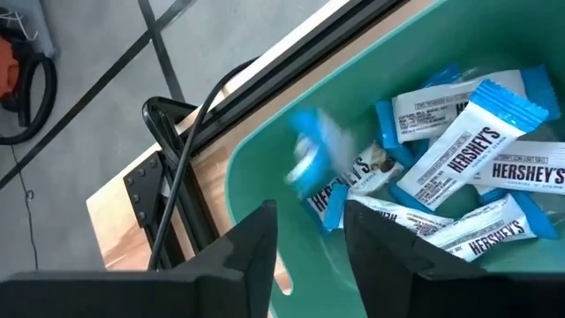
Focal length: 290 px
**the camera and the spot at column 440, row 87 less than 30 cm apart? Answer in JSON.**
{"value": true}

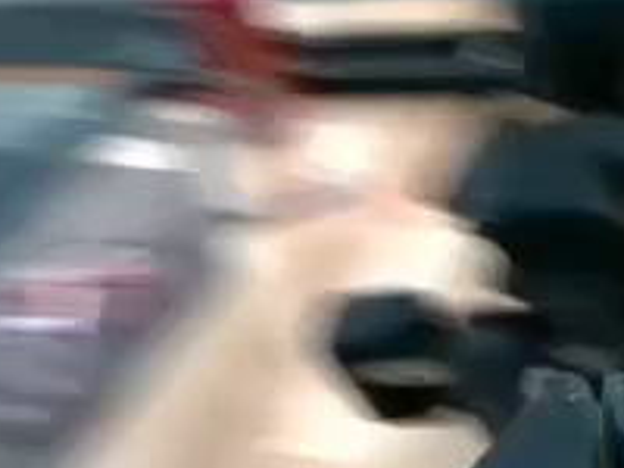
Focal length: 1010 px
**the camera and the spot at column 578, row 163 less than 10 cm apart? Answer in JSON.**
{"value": false}

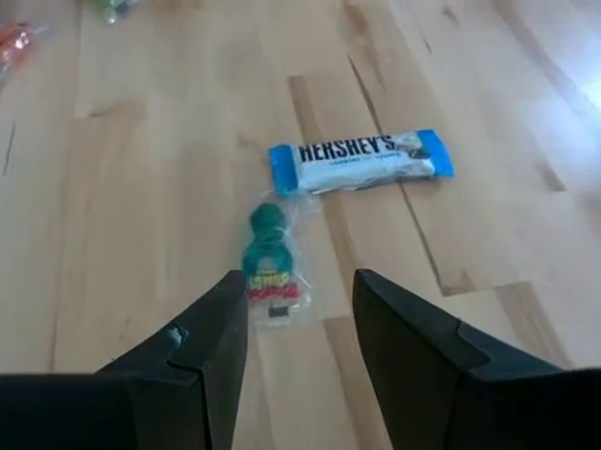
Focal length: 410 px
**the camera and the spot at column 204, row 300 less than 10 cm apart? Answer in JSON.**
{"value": true}

